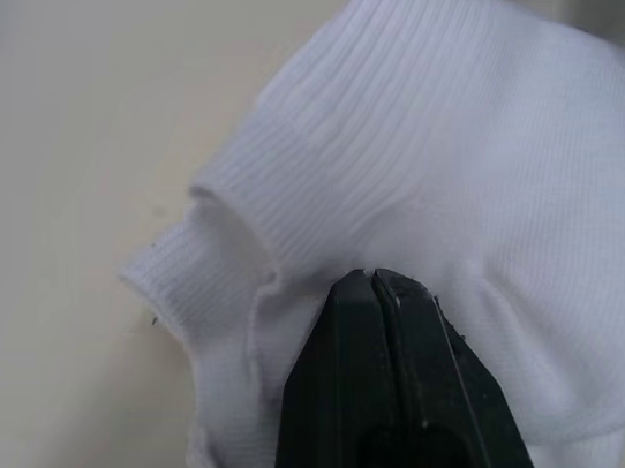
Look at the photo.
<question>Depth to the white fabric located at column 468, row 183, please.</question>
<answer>Around 9.4 centimeters.</answer>
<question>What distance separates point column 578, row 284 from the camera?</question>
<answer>Approximately 8.2 centimeters.</answer>
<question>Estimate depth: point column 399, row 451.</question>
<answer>Estimated at 5.7 centimeters.</answer>
